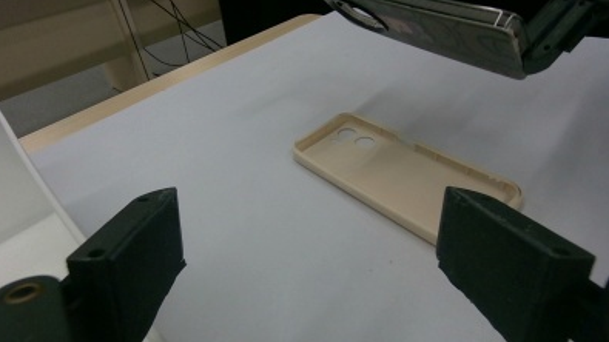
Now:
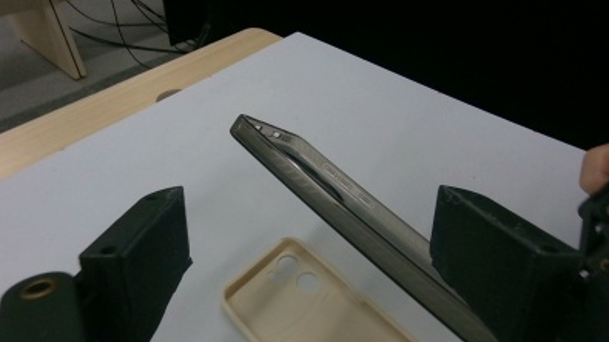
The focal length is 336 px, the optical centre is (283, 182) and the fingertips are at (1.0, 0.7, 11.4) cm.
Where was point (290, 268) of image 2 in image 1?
[349, 136]
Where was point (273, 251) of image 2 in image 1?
[334, 122]
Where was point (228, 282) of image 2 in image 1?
[297, 139]
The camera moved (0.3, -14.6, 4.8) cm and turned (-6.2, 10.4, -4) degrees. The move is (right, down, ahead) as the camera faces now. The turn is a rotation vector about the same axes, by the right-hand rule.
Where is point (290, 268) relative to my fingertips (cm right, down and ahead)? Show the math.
Match in image 1: (349, 136)
Lens distortion: small
Corrected for the turn = (349, 136) rotated by (6.2, -10.4, 4) degrees = (292, 102)
Disparity in y = 102 - 268 = -166 px
Pixels from centre = 102 - 182 = -80 px
Depth = (focal length · move down - pixels from centre · move ahead) / disparity = (336 · (-14.6) - (-80) · 4.8) / (-166) = (-4905.6 - (-384)) / (-166) = -4521.6 / (-166) = 27.2 cm
Right of the camera = (x - centre x) · depth / focal length = (290 - 283) · 27.2 / 336 = 0.6 cm
Down from the camera = (y - centre y) · depth / focal length = (268 - 182) · 27.2 / 336 = 7.0 cm
From the fingertips = (right, down, depth) - fingertips = (0.6, 7.0, 27.2) - (1.0, 0.7, 11.4) = (-0.4, 6.3, 15.8) cm
Is that point where the fingertips would close? no
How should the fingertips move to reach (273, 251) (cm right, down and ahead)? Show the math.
Match in image 1: (334, 122)
Lens distortion: small
Corrected for the turn = (334, 122) rotated by (6.2, -10.4, 4) degrees = (279, 86)
Disparity in y = 86 - 251 = -165 px
Pixels from centre = 86 - 182 = -96 px
Depth = (focal length · move down - pixels from centre · move ahead) / disparity = (336 · (-14.6) - (-96) · 4.8) / (-165) = (-4905.6 - (-460.8)) / (-165) = -4444.8 / (-165) = 26.9 cm
Right of the camera = (x - centre x) · depth / focal length = (273 - 283) · 26.9 / 336 = -0.8 cm
Down from the camera = (y - centre y) · depth / focal length = (251 - 182) · 26.9 / 336 = 5.5 cm
From the fingertips = (right, down, depth) - fingertips = (-0.8, 5.5, 26.9) - (1.0, 0.7, 11.4) = (-1.8, 4.8, 15.5) cm
Is that point where the fingertips would close? no
